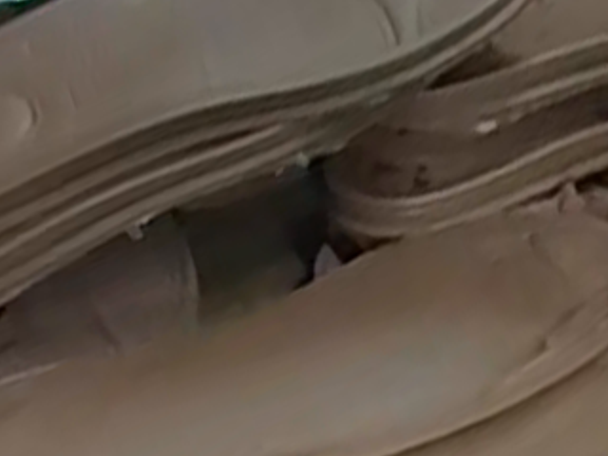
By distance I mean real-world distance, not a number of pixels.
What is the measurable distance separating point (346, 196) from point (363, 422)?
146 mm

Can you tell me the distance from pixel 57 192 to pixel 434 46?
0.15 metres

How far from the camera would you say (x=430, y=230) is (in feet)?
1.85

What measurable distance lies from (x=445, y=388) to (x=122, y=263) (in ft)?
0.52

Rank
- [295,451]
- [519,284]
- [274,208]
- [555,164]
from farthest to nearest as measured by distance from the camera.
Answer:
[274,208], [555,164], [519,284], [295,451]

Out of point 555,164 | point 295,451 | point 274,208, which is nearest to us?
point 295,451

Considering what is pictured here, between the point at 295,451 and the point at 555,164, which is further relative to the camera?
the point at 555,164

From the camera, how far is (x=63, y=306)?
0.56 m

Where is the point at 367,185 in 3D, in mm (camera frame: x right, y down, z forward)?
(27, -18, 585)

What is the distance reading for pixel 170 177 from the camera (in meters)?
0.53

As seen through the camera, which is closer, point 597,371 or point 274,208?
point 597,371

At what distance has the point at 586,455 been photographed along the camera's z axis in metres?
0.47

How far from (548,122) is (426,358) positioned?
0.15 meters

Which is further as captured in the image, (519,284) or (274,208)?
(274,208)

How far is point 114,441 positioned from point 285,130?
0.14 meters

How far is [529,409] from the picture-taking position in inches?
18.50

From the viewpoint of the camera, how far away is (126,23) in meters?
0.53

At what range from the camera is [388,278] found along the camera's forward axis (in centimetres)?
53.0

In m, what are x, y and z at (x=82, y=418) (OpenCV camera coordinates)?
(-0.076, 0.065, 0.464)

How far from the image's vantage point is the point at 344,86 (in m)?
0.52

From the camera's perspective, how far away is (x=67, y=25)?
55.4 centimetres

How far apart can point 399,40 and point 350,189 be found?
82 millimetres

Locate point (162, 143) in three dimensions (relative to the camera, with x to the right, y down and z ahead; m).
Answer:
(-0.053, -0.032, 0.512)
